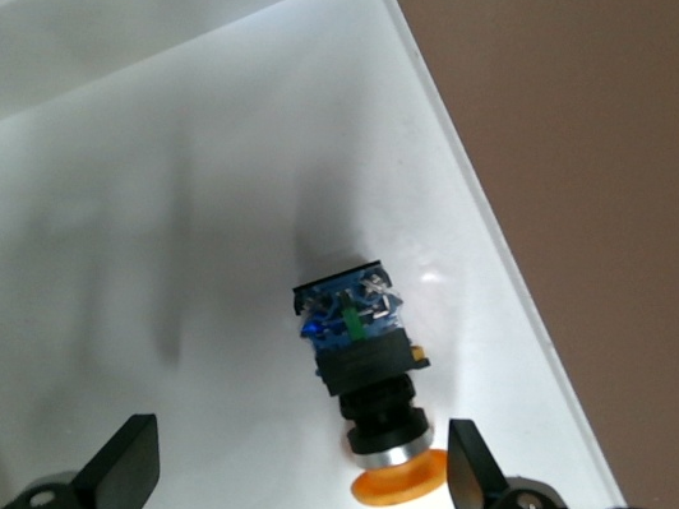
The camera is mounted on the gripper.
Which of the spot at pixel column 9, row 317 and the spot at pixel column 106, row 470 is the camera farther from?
the spot at pixel column 9, row 317

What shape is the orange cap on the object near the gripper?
The orange cap is round, like a flat disc.

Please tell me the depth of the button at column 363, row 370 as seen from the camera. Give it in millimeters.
~173 mm

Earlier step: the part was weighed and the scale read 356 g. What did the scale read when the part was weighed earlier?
356 g

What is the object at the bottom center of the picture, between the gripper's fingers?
A push button switch

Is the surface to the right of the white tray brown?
Yes, it is brown.

